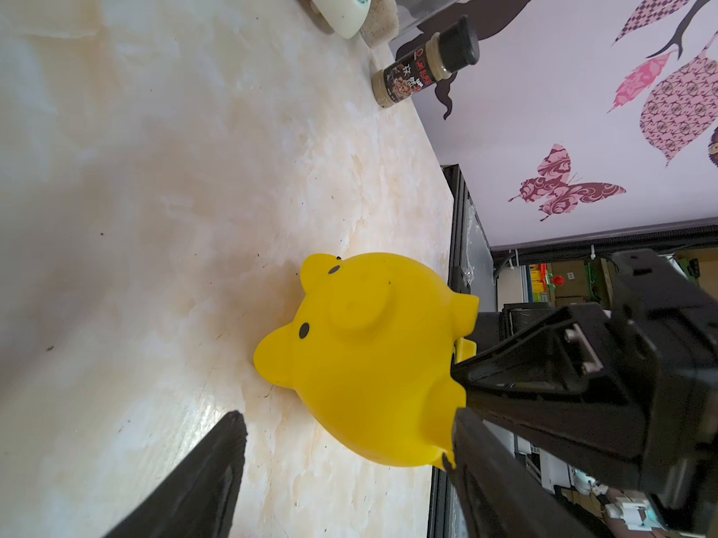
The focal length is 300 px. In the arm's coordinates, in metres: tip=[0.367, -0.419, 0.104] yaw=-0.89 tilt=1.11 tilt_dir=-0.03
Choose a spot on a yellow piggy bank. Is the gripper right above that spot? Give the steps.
Yellow piggy bank: at (361, 353)
Spot straight below the gripper: (201, 402)
Gap right in the image ≈ 0.038 m
Gap up in the image ≈ 0.021 m
Image right, in the arm's axes = (cos(yaw), sin(yaw)) = (cos(-0.89), sin(-0.89)) = (0.629, -0.777)
Image up, in the arm's axes = (-sin(yaw), cos(yaw)) = (0.777, 0.629)
Move = gap right × image right + gap up × image up = 0.038 × (0.629, -0.777) + 0.021 × (0.777, 0.629) = (0.040, -0.016) m
Goal = tip + move = (0.367, -0.419) + (0.040, -0.016) = (0.407, -0.435) m
Length of the move = √(0.040² + (-0.016)²) = 0.043 m
Lined up (within 0.02 m)? 0.043 ≥ 0.02, so no
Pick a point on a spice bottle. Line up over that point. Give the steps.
Spice bottle: at (430, 64)
Spot straight below the gripper: (201, 402)
Gap right in the image ≈ 0.162 m
Gap up in the image ≈ 0.283 m
Image right, in the arm's axes = (cos(yaw), sin(yaw)) = (cos(-0.89), sin(-0.89)) = (0.629, -0.777)
Image up, in the arm's axes = (-sin(yaw), cos(yaw)) = (0.777, 0.629)
Move = gap right × image right + gap up × image up = 0.162 × (0.629, -0.777) + 0.283 × (0.777, 0.629) = (0.322, 0.052) m
Goal = tip + move = (0.367, -0.419) + (0.322, 0.052) = (0.689, -0.367) m
Length of the move = √(0.322² + 0.052²) = 0.326 m
Lined up before moving (within 0.02 m)? 0.326 ≥ 0.02, so no
